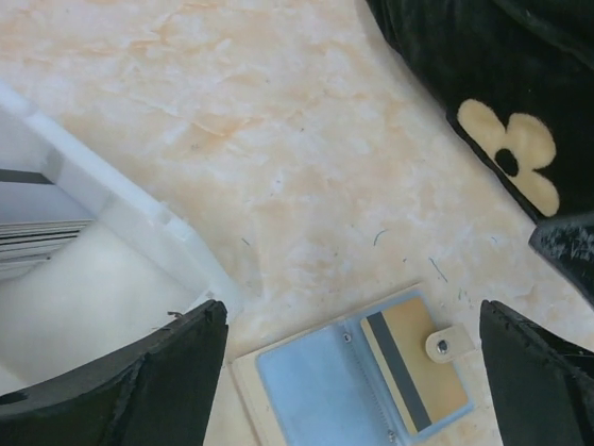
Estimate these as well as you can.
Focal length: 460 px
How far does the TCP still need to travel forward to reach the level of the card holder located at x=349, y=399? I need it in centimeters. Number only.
4.3

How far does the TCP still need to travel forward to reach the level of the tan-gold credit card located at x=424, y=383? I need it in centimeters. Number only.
5.8

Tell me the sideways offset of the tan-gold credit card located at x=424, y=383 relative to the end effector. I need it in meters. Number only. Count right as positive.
+0.051

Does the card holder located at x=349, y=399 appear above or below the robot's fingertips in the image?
below

